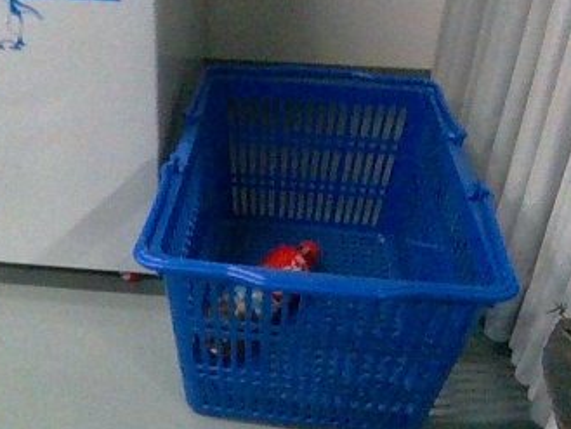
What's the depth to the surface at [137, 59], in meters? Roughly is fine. Looks like 0.72 meters.
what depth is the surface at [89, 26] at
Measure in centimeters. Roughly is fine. 70 centimeters or so.
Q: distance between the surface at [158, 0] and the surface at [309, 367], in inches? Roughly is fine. Roughly 16 inches in a straight line.
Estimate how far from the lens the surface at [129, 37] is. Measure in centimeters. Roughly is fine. Maybe 71 centimeters.
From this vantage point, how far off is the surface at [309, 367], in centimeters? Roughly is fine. About 72 centimeters from the camera.
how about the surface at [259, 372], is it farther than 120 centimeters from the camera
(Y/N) N
